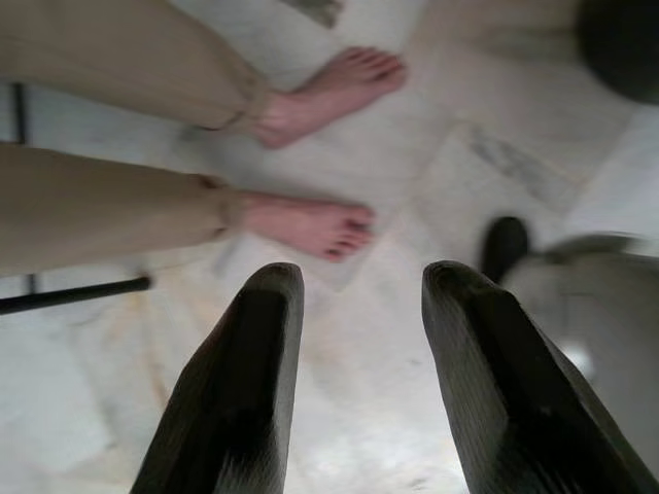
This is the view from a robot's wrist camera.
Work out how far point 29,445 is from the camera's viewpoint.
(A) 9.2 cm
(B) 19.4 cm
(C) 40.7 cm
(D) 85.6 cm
(D) 85.6 cm
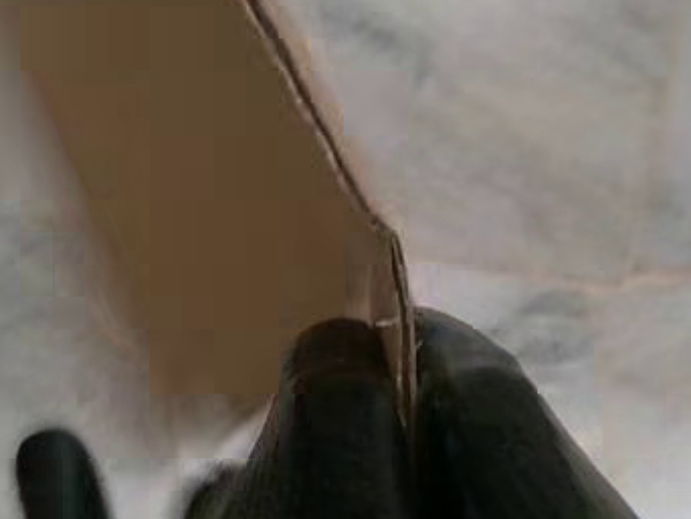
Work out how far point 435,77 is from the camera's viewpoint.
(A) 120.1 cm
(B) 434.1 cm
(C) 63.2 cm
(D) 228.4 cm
(C) 63.2 cm
